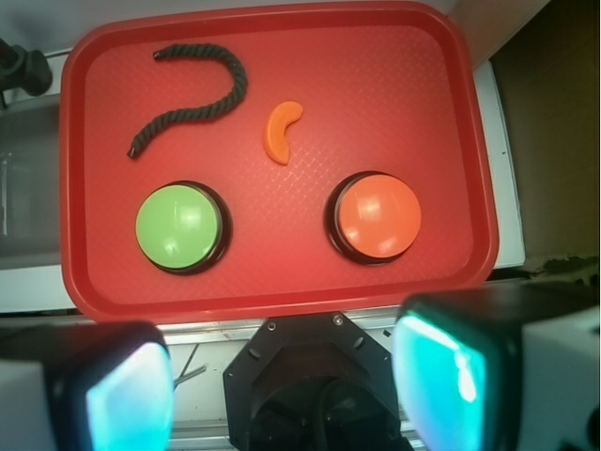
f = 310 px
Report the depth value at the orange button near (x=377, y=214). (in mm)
Depth: 253 mm.

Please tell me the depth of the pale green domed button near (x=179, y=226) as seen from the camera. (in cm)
The pale green domed button near (x=179, y=226) sits about 24.6 cm away.

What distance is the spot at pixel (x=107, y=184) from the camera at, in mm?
Around 284 mm.

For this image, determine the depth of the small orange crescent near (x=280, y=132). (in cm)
Close to 28.0 cm.

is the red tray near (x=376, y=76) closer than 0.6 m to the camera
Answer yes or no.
Yes.

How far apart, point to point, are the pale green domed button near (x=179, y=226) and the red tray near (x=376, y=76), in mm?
I get 236 mm.

